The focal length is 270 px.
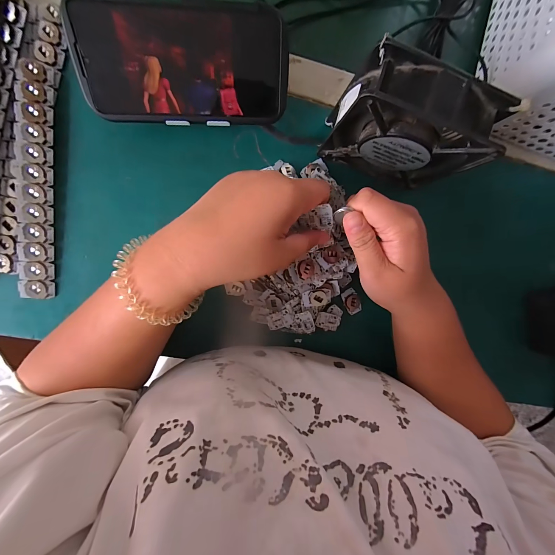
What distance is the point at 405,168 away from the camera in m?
0.257

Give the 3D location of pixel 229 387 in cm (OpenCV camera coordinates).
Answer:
(-3.6, 8.1, 19.7)

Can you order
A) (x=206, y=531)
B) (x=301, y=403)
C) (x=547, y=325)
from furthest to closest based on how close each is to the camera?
(x=547, y=325) > (x=301, y=403) > (x=206, y=531)

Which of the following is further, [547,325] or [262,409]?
[547,325]

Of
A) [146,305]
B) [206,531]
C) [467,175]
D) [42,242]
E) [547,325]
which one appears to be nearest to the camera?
[206,531]

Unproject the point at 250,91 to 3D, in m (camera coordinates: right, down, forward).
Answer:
(-0.025, -0.171, 0.244)

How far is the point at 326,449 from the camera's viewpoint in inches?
7.55

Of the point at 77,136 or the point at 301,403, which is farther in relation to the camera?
the point at 77,136

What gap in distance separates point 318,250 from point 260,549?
0.217m

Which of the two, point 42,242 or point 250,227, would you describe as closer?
point 250,227

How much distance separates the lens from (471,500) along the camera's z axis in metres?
0.166

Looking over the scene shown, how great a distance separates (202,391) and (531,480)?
10.47 inches

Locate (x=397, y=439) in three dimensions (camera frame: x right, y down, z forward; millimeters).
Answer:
(86, 116, 190)

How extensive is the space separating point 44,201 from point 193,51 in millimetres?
195

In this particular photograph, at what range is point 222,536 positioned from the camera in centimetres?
13.4

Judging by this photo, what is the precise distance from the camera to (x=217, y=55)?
8.92 inches

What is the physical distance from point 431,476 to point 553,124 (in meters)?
0.361

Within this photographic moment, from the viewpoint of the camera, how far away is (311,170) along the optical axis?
0.287m

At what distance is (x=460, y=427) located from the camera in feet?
0.712

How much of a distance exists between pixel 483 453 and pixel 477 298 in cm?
25.4

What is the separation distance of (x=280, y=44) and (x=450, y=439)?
0.349 metres

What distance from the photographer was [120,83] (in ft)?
0.747

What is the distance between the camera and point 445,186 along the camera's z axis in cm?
40.3
